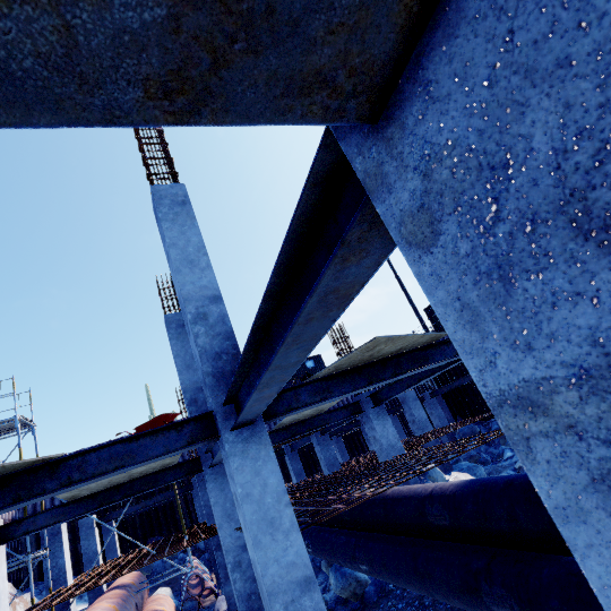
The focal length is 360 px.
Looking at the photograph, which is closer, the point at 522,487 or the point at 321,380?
the point at 522,487

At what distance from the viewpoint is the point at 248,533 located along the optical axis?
436 cm

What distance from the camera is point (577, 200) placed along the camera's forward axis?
1.97ft

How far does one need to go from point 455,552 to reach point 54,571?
41.5ft

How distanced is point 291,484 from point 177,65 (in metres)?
20.5

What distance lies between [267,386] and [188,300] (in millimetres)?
2893

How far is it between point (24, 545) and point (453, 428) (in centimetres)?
2642

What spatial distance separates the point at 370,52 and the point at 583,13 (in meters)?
0.37

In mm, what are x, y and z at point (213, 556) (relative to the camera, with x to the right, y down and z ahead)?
(-4270, 11551, 16021)

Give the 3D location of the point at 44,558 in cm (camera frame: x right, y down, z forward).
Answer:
(-805, 780, 1047)

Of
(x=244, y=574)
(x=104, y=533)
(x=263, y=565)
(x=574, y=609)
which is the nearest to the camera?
(x=574, y=609)

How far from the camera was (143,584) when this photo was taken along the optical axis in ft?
36.5

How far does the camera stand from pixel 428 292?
922 millimetres

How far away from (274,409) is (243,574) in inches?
214

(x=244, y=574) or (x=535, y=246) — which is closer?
(x=535, y=246)

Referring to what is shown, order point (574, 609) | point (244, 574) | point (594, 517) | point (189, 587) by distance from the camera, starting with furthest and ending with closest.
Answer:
1. point (189, 587)
2. point (244, 574)
3. point (574, 609)
4. point (594, 517)

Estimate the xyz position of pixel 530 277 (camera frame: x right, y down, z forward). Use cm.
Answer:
(41, -5, 69)

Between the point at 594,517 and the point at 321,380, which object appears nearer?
the point at 594,517

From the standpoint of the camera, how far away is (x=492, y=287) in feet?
2.50

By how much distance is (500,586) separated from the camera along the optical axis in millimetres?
3625

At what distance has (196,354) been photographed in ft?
17.7

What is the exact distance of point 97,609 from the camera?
7361 millimetres

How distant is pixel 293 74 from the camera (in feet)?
2.50
